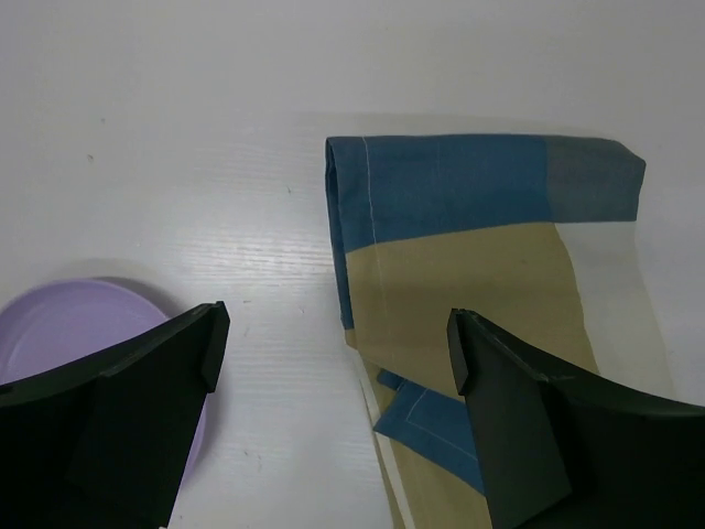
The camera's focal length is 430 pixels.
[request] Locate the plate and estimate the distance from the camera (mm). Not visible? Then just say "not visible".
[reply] [77, 320], 349 millimetres
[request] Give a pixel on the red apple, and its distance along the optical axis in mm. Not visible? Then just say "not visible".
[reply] not visible
